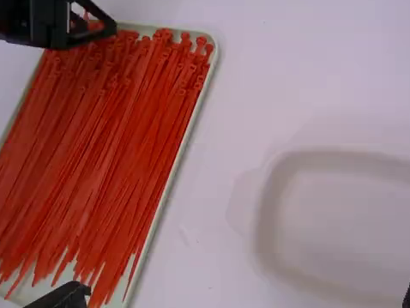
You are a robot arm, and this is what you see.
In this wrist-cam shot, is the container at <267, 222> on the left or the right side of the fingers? Right, that's it.
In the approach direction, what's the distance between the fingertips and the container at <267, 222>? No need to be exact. 21 centimeters or so.
